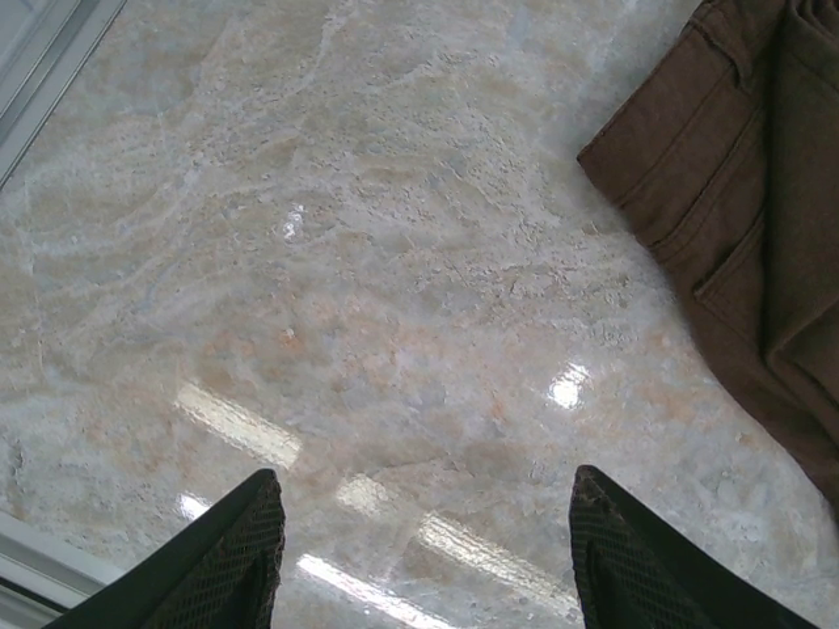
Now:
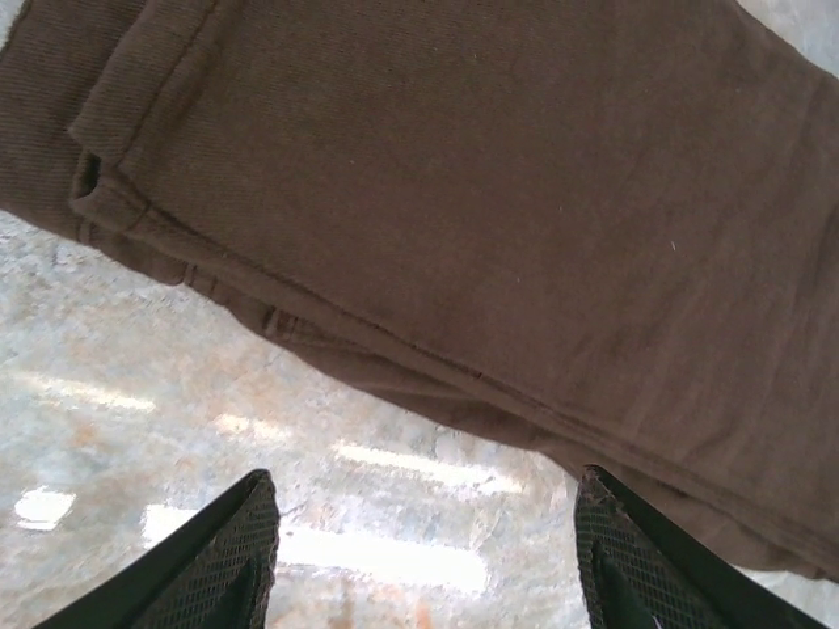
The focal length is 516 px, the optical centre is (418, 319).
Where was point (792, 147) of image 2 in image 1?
out of view
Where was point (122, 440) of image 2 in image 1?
[518, 420]
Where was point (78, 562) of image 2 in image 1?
[469, 499]
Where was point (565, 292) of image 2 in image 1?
out of view
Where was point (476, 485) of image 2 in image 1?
[743, 529]
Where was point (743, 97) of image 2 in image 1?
out of view
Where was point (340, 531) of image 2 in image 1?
hidden
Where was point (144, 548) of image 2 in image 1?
[510, 502]
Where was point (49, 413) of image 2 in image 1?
[482, 389]
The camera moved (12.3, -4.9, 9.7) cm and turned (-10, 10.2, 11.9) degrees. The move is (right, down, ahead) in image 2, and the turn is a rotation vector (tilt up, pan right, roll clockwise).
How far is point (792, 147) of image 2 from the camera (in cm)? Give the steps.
Same point in image 1: out of view, so can't triangulate
Estimated depth ≈ 26.6 cm
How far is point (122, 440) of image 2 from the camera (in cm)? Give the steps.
Same point in image 1: (518, 420)
Lens distortion: small
With the camera's turn undone = (518, 420) rotated by (10, -10.2, -11.9) degrees = (433, 315)
Parallax in x = 433 - 122 = 311 px
Pixels from centre = 433 - 418 = 15 px
Depth = (focal length · move right - pixels from centre · move ahead) / parallax = (516 · 12.3 - 15 · 9.7) / 311 = (6346.8 - 145.5) / 311 = 6201.3 / 311 = 19.9 cm
